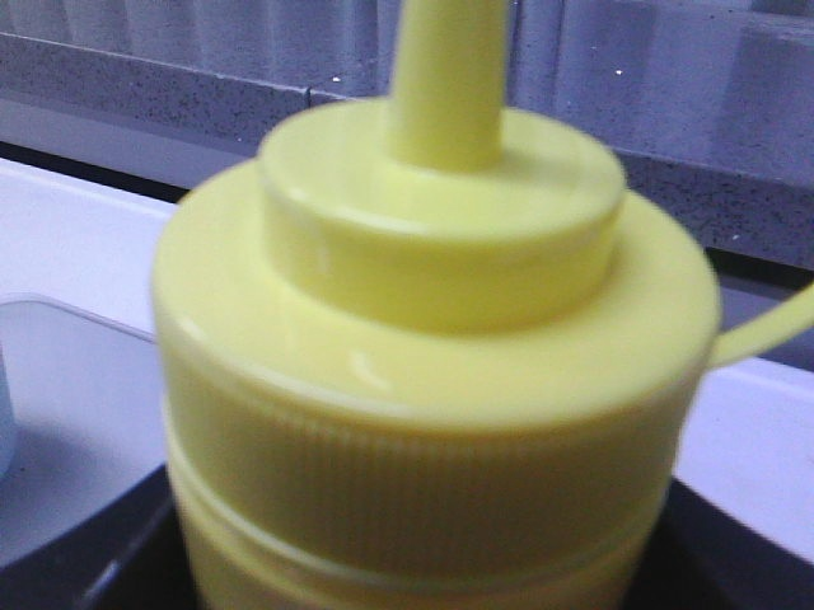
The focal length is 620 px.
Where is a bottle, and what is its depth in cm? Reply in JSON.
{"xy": [439, 343], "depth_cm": 5.8}
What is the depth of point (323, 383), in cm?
5.4
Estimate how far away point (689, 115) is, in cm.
36.0
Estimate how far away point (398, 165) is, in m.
0.066
